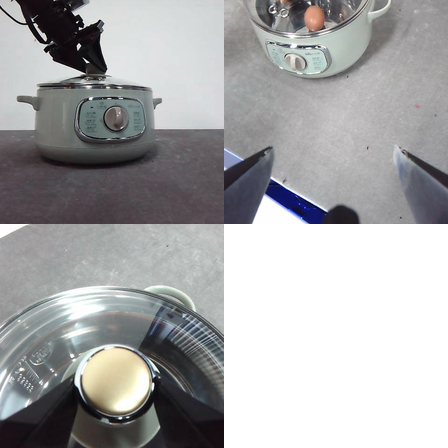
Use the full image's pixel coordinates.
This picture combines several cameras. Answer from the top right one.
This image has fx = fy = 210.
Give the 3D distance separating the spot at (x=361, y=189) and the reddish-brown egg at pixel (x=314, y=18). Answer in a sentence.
The distance from the spot at (x=361, y=189) to the reddish-brown egg at pixel (x=314, y=18) is 13.4 inches.
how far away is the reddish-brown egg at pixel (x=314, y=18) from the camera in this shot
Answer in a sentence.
The z-distance from the camera to the reddish-brown egg at pixel (x=314, y=18) is 16.7 inches.
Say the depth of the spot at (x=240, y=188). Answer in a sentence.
The spot at (x=240, y=188) appears at a camera distance of 3.5 inches.
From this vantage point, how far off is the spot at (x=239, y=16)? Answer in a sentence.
By my estimate, the spot at (x=239, y=16) is 22.4 inches from the camera.
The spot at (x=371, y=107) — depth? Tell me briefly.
The depth at the spot at (x=371, y=107) is 16.8 inches.
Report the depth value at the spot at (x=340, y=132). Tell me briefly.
The depth at the spot at (x=340, y=132) is 16.2 inches.
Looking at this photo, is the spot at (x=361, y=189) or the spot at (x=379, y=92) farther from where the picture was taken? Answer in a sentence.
Between the spot at (x=361, y=189) and the spot at (x=379, y=92), the more distant from the lens is the spot at (x=379, y=92).
